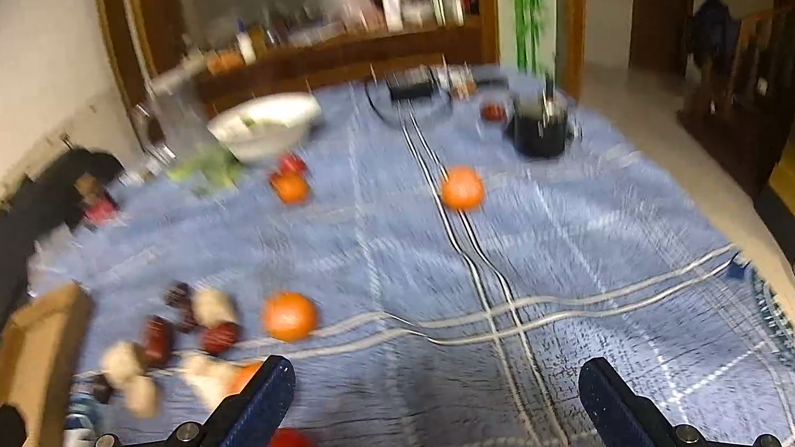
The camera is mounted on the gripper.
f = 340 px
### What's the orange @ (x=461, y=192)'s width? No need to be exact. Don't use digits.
Thirty-five millimetres

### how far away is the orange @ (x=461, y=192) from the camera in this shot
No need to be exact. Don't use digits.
Two hundred seventy-seven millimetres

